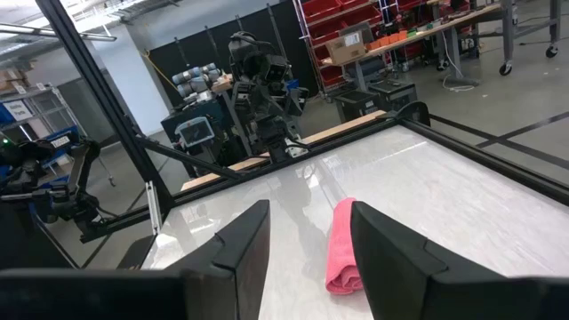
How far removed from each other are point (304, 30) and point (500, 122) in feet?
8.888

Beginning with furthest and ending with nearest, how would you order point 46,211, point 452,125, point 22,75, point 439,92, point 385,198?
1. point 22,75
2. point 439,92
3. point 452,125
4. point 46,211
5. point 385,198

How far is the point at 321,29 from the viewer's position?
393.3 cm

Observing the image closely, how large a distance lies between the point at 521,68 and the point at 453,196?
3306mm

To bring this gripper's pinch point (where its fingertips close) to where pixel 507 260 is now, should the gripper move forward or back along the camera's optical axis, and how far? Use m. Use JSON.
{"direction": "forward", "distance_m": 0.249}

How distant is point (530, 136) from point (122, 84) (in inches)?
202.04

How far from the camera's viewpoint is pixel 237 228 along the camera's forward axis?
0.079m

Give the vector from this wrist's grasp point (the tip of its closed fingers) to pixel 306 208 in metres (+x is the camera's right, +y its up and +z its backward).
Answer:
(0.032, -0.084, -0.505)

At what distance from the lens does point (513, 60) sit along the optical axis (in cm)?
315.8

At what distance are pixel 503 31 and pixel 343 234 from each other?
342.4cm

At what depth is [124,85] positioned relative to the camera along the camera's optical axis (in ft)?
15.003

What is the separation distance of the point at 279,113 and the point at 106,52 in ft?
16.449

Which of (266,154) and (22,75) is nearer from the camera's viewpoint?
(266,154)

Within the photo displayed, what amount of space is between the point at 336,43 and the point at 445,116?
3.889ft

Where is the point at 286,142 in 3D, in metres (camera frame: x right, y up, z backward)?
(0.002, 0.055, -0.877)

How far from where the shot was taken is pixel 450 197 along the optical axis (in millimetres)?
495

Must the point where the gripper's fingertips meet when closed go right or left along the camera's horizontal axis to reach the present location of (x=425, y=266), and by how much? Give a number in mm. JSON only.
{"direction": "right", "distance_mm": 19}

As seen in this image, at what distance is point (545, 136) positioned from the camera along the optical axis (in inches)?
70.90

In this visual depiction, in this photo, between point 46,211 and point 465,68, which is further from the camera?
point 465,68

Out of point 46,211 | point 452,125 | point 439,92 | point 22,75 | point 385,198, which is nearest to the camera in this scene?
point 385,198

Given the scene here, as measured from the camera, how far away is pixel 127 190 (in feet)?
10.507

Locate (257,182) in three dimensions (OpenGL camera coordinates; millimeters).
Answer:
(-81, -62, -810)

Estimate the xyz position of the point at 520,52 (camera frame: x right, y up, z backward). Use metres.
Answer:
(2.705, 1.244, -3.280)

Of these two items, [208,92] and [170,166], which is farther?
[170,166]

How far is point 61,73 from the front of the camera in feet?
13.766

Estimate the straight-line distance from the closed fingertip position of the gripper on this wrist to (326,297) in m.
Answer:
0.341

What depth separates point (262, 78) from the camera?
63.8 cm
